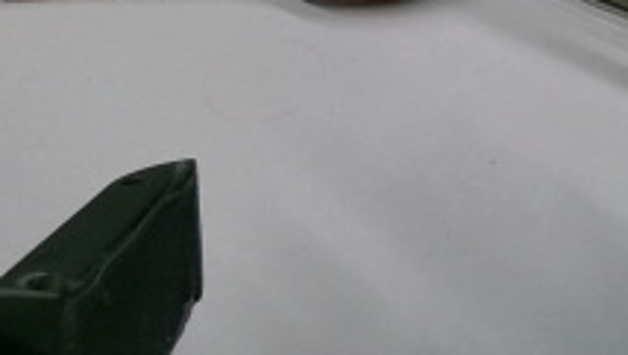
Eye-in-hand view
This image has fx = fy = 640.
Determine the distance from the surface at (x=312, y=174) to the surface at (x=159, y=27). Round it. Around 9 cm.
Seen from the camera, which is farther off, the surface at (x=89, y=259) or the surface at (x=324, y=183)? The surface at (x=324, y=183).
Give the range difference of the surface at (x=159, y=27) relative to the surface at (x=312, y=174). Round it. Around 6 cm.
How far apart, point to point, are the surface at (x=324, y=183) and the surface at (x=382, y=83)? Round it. Around 4 cm.
